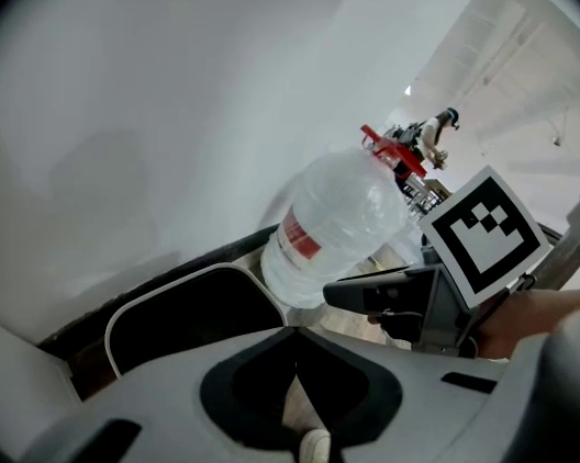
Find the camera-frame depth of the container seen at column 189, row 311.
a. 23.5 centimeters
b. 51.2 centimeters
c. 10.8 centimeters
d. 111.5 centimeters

a

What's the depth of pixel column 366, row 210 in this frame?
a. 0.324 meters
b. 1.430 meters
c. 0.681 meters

a

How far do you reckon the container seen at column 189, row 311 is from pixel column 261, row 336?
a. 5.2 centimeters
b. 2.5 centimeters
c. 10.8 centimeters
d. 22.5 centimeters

d

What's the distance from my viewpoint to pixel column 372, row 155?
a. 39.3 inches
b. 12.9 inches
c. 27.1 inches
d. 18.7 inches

b

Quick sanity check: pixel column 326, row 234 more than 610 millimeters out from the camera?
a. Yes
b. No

b

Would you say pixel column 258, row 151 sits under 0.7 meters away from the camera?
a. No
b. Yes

b

